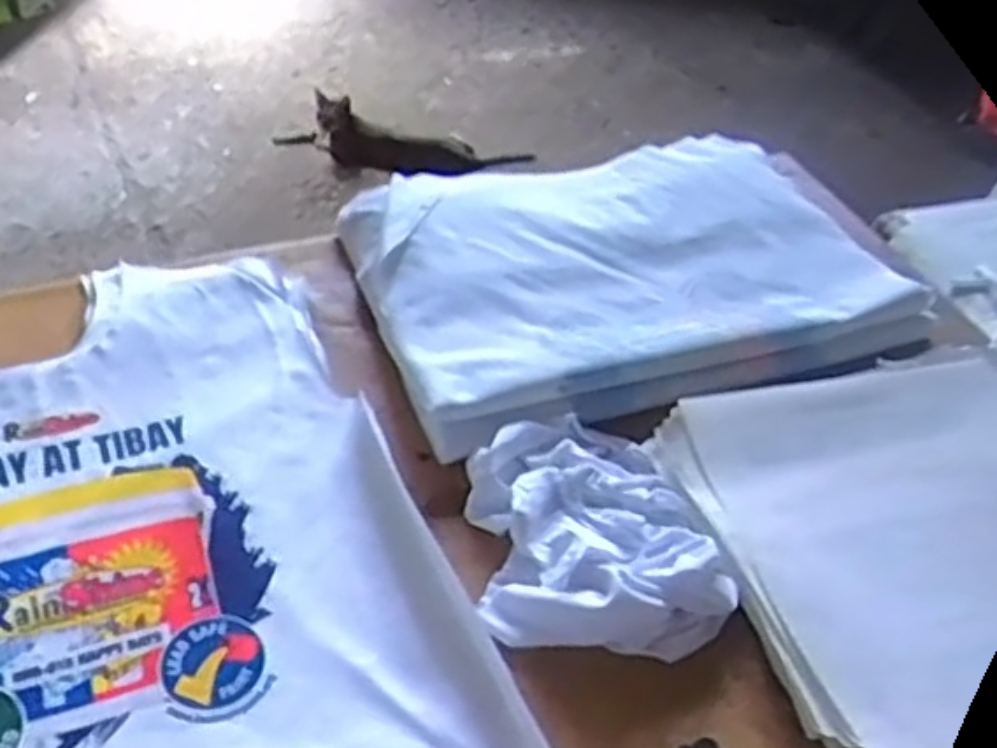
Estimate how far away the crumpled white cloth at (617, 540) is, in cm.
84.0
